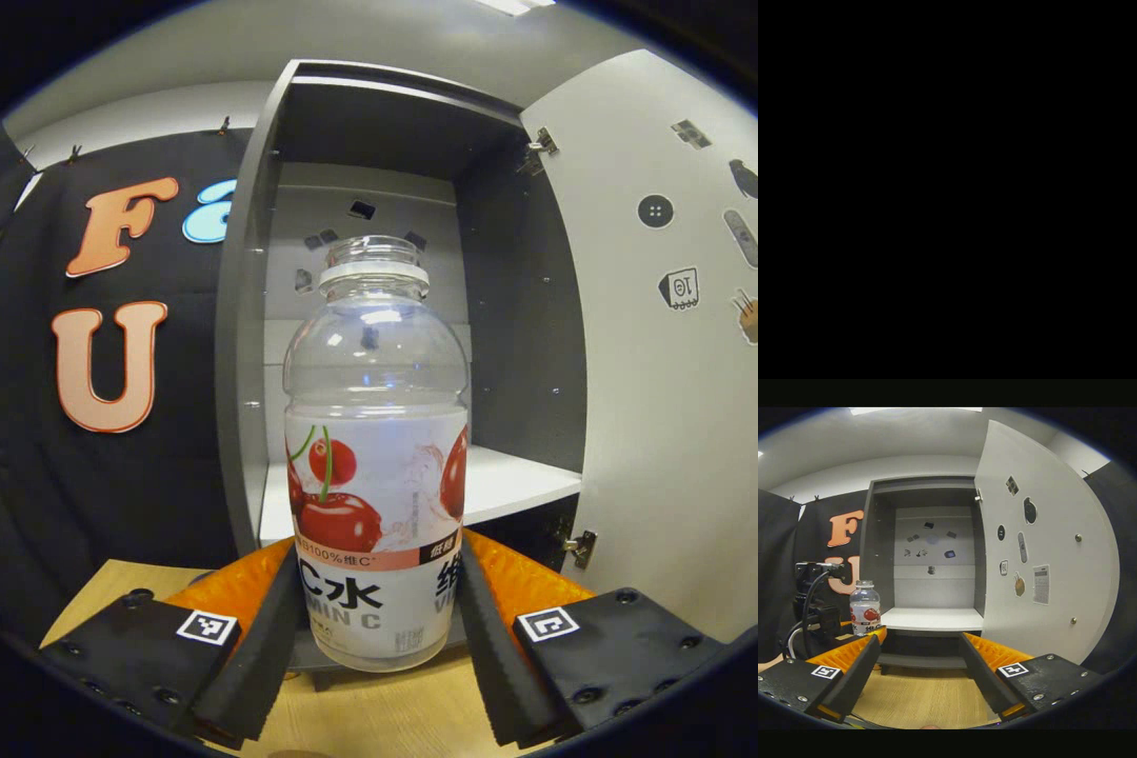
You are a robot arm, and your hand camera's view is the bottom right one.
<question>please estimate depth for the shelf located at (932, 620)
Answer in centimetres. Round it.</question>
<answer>58 cm</answer>
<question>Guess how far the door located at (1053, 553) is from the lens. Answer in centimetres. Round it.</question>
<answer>17 cm</answer>
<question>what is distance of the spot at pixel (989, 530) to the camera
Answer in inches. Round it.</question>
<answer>17 in</answer>
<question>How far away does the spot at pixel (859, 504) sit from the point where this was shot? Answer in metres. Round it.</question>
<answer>1.04 m</answer>
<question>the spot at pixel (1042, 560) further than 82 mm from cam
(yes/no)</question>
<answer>yes</answer>
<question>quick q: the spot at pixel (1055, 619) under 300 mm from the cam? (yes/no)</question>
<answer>yes</answer>
